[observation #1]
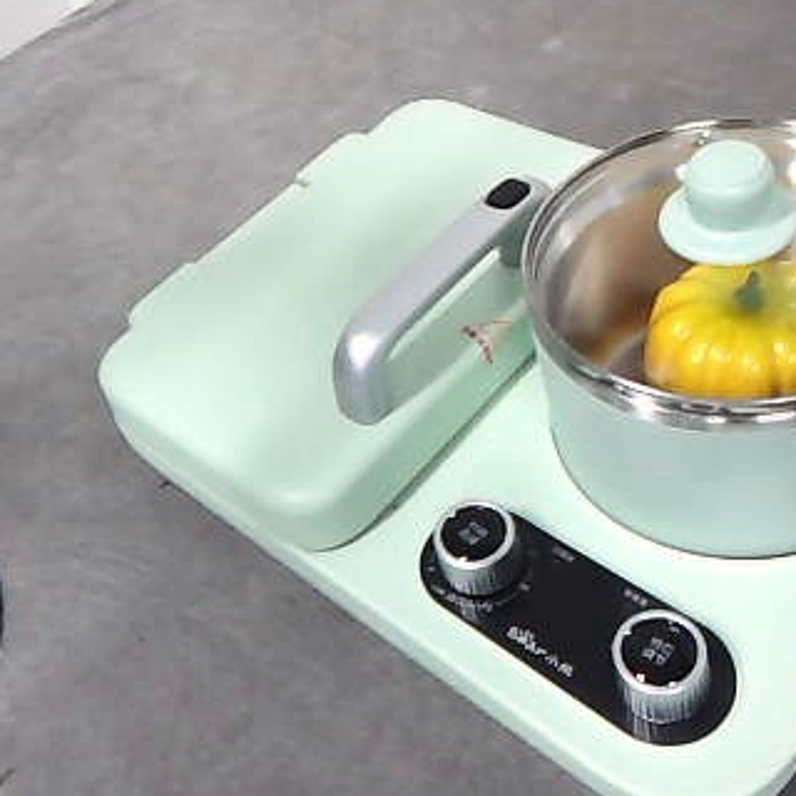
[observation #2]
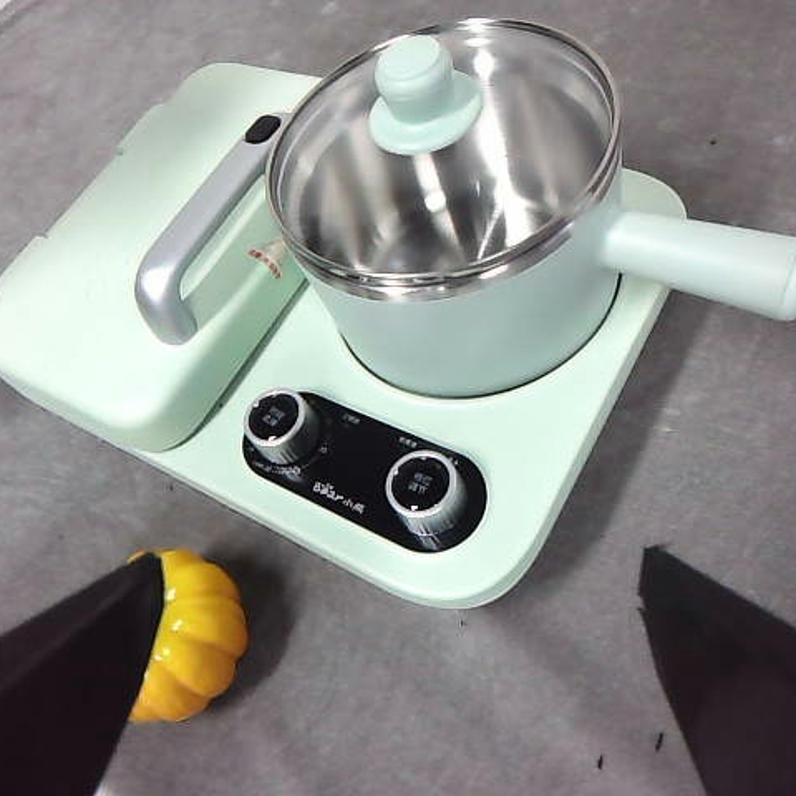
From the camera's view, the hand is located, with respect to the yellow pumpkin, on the right.
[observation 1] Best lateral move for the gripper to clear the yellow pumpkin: left.
